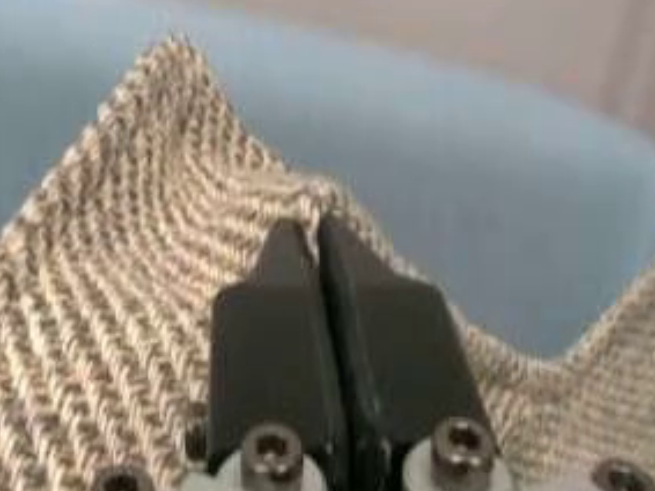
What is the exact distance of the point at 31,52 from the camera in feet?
1.328

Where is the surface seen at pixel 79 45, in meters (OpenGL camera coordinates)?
(-0.145, 0.087, -0.428)

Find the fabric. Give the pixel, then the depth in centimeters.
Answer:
(86, 385), 13.1 centimeters

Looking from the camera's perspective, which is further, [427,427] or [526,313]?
[526,313]

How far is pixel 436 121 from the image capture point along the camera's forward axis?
0.603m

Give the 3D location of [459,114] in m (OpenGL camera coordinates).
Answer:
(0.103, 0.078, -0.623)

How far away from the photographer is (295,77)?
0.527 metres

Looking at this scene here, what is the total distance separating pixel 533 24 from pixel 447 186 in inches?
10.60

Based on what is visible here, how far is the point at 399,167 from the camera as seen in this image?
56.4 cm

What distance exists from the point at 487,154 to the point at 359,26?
0.141 m

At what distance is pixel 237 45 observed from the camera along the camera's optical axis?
1.673 ft

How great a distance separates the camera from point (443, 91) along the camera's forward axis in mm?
628

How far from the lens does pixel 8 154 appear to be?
0.389 m

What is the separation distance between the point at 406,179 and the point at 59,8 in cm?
26.4

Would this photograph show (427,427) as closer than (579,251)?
Yes

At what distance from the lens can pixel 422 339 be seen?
0.114 meters

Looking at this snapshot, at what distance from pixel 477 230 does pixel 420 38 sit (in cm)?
16.8
